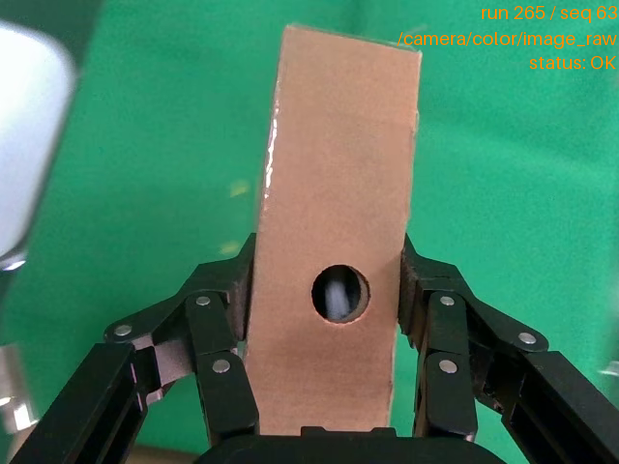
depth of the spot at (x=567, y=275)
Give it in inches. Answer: The camera is 16.2 inches from the spot at (x=567, y=275).
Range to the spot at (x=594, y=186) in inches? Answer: It's roughly 16.7 inches from the lens.
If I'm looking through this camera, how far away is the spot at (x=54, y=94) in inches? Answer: About 15.2 inches from the camera.
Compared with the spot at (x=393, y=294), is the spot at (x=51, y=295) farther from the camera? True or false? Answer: True
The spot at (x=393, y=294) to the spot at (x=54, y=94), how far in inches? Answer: Around 15.3 inches.
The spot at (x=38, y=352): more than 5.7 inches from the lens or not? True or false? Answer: True
